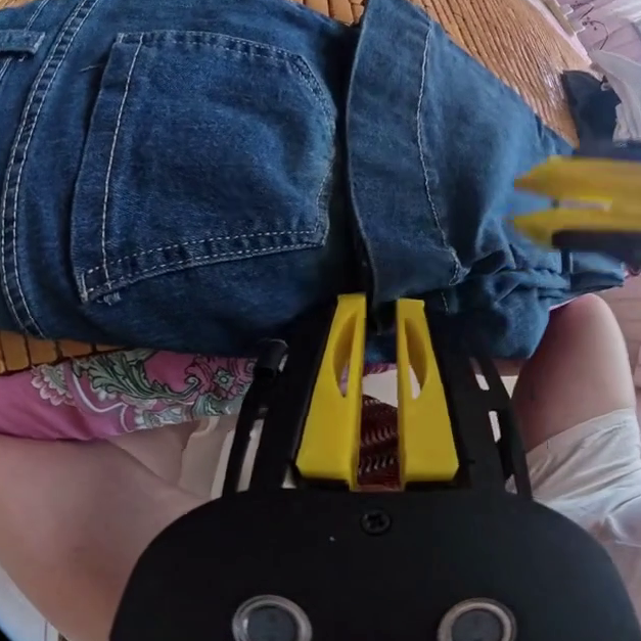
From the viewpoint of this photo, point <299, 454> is 0.069 m away.
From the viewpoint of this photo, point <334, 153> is 0.152 m away.
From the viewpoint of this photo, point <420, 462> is 0.062 m away.
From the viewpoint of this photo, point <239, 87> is 0.130 m away.
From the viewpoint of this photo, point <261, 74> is 0.132 m away.
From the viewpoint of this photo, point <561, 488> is 0.207 m away.
